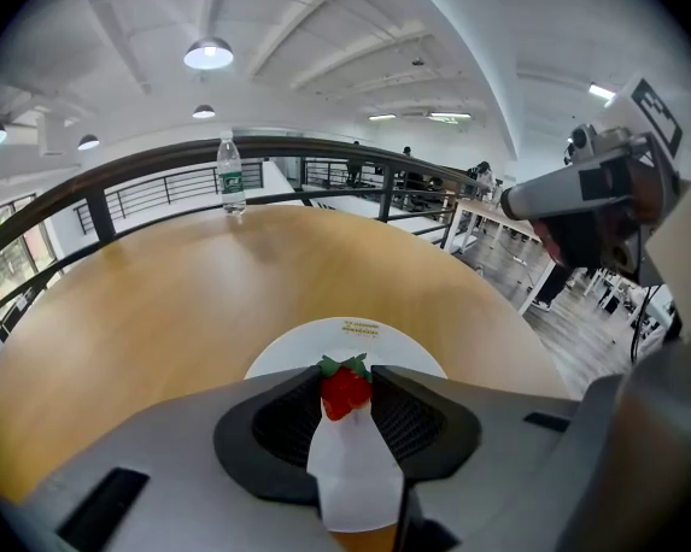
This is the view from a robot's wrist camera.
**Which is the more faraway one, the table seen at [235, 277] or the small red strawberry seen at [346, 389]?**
the table

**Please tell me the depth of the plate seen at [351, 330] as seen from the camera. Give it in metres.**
approx. 0.156 metres

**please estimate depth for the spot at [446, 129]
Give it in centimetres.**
approx. 423.4 centimetres

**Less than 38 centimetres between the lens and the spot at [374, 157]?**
no

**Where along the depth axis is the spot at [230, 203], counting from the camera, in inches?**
approx. 16.8 inches

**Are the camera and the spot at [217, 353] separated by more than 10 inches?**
no

